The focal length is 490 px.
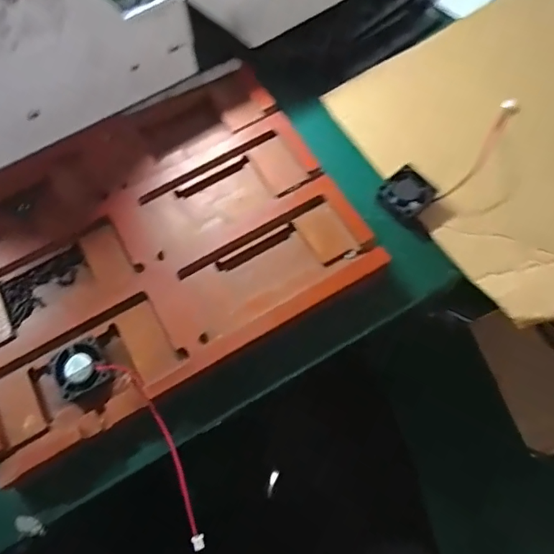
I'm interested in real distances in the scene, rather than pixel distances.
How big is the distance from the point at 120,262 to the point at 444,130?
1.122 ft

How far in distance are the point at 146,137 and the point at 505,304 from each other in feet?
1.175

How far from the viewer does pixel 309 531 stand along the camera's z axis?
0.522m

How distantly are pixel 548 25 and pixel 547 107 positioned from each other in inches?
3.58

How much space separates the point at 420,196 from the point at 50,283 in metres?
0.339

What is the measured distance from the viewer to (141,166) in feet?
1.506

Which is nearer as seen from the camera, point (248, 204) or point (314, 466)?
point (248, 204)

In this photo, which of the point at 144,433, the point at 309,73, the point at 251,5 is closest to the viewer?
the point at 144,433

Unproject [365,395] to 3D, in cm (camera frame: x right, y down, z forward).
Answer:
(9.6, 12.8, 55.2)

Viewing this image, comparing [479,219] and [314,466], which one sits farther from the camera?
[314,466]

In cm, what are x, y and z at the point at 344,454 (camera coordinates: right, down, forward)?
(7.1, 19.0, 54.3)

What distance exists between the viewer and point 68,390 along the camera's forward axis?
1.232ft

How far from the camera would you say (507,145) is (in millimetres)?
473

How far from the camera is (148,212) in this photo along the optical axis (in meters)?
0.441

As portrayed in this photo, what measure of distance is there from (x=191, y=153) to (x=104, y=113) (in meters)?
0.097

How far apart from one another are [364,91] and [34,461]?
45.2cm

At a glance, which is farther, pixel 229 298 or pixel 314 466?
pixel 314 466

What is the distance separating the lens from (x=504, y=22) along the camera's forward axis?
51.0 centimetres

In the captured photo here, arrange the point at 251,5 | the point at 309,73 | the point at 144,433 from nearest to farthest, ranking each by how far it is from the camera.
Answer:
the point at 144,433 < the point at 251,5 < the point at 309,73

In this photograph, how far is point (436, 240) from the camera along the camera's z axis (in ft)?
1.456

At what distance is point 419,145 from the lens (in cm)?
49.5

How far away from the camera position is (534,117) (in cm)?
48.7

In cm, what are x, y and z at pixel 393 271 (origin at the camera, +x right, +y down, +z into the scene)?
(10.3, -0.6, 44.0)
